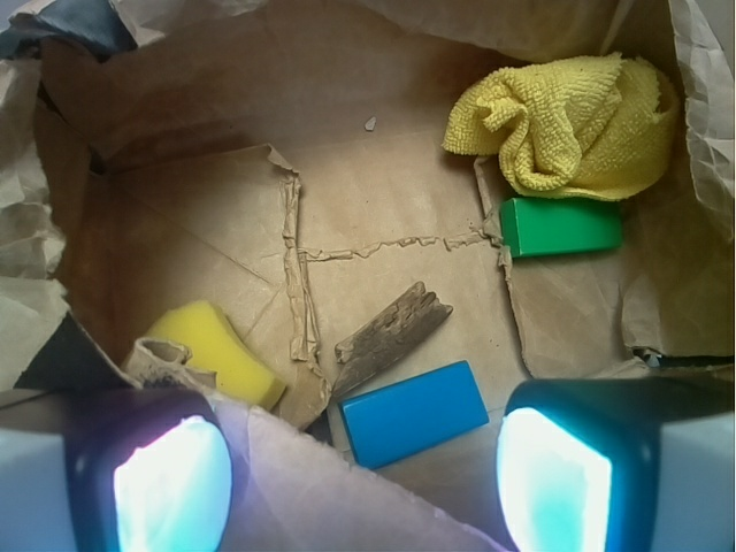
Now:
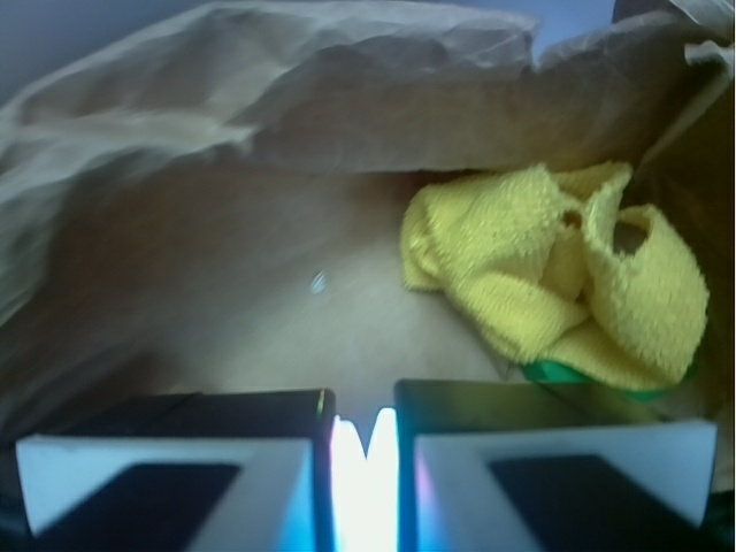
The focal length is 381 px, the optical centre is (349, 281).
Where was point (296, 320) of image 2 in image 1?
[350, 145]
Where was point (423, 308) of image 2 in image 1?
[441, 162]
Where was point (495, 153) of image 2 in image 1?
[516, 40]
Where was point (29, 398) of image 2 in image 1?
[151, 134]
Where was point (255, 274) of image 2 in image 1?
[332, 103]
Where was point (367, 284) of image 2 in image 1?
[406, 136]
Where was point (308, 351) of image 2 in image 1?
[354, 167]
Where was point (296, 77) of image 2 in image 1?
out of view
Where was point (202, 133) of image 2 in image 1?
out of view
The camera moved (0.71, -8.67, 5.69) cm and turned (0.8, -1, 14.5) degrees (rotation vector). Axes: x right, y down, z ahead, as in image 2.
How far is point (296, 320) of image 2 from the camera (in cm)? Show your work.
Match in image 1: (350, 145)
Lens distortion: small
Without the rotation = (350, 145) rotated by (-0.8, 1, -14.5) degrees = (323, 154)
Parallax in y = 154 − 320 = -166 px
Pixels from centre = 154 − 281 = -127 px
Depth = (focal length × move down − pixels from centre × move ahead) ÷ parallax = (381 × (-8.67) − (-127) × 5.69) ÷ (-166) = (-3303.27 − (-722.63)) ÷ (-166) = -2580.64 ÷ (-166) = 15.5 cm
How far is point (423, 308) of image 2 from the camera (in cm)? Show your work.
Match in image 1: (441, 162)
Lens distortion: small
Without the rotation = (441, 162) rotated by (-0.8, 1, -14.5) degrees = (415, 147)
Parallax in y = 147 − 308 = -161 px
Pixels from centre = 147 − 281 = -134 px
Depth = (focal length × move down − pixels from centre × move ahead) ÷ parallax = (381 × (-8.67) − (-134) × 5.69) ÷ (-161) = (-3303.27 − (-762.46)) ÷ (-161) = -2540.81 ÷ (-161) = 15.8 cm
